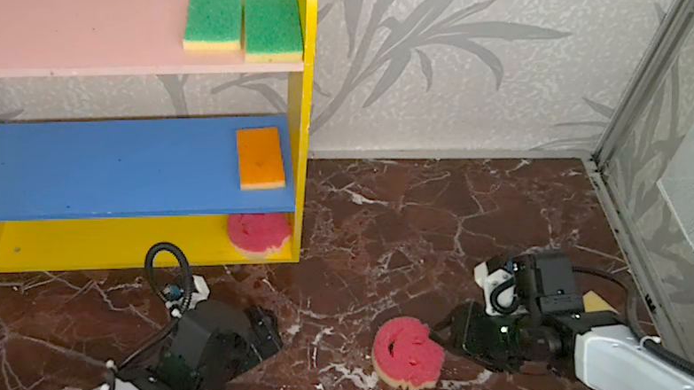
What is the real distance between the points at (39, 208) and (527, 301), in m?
0.683
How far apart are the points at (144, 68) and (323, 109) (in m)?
0.507
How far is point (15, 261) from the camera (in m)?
1.077
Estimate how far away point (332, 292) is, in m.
1.052
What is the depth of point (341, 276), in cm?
106.7
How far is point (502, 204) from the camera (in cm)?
117.1
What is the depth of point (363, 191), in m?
1.188
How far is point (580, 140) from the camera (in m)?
1.257
